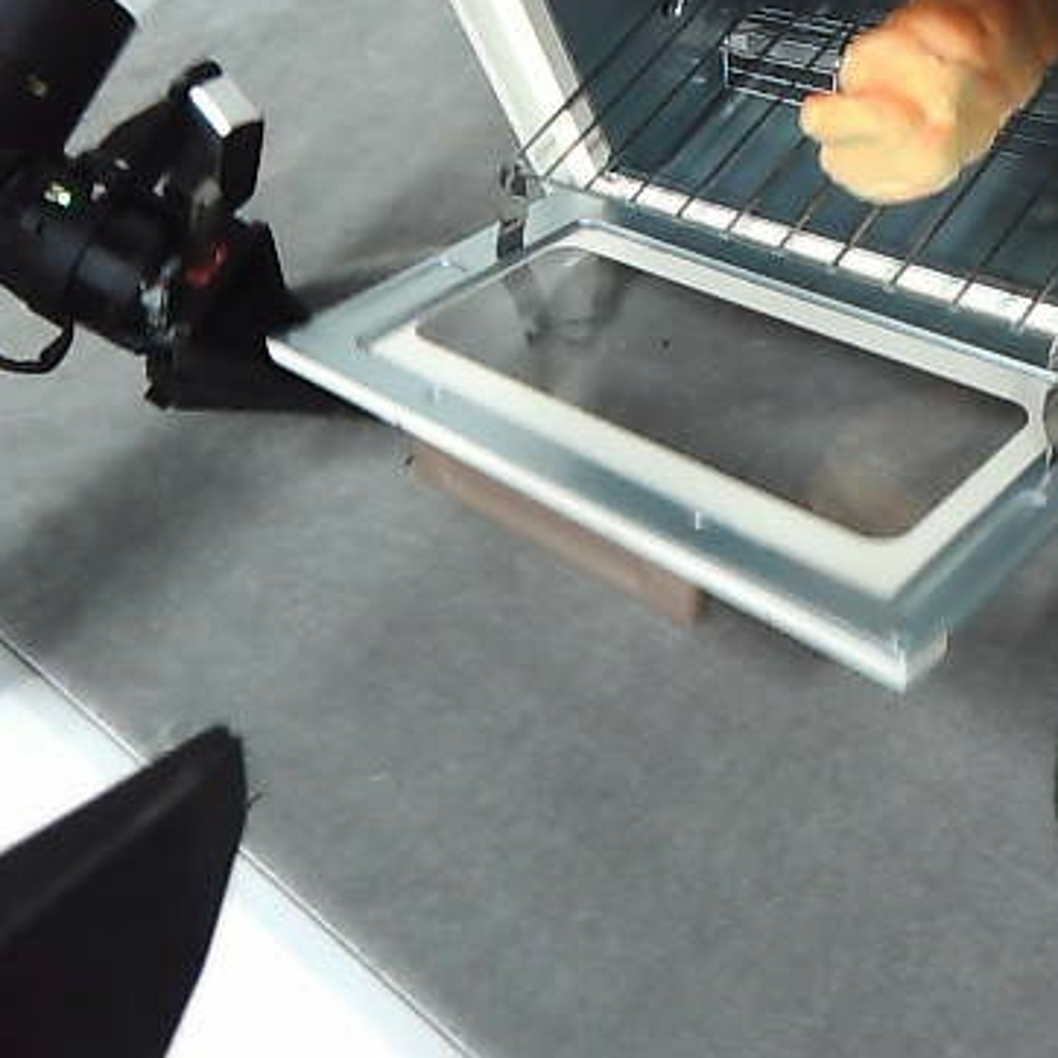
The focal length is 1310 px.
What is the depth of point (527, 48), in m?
0.53
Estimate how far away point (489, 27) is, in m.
0.53
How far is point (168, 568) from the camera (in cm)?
57.6
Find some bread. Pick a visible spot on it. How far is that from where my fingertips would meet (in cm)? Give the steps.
Where the fingertips would meet: at (659, 765), depth ≈ 12.3 cm
Bread: at (933, 80), depth ≈ 42.4 cm
Ahead = object depth − fingertip depth = 42.4 − 12.3 = 30.1 cm
Right of the fingertips ≈ 9.0 cm
Down from the fingertips ≈ -14.8 cm
Total distance = √(ahead² + right² + down²) = √(30.1² + 9.0² + (-14.8)²) = 34.7 cm
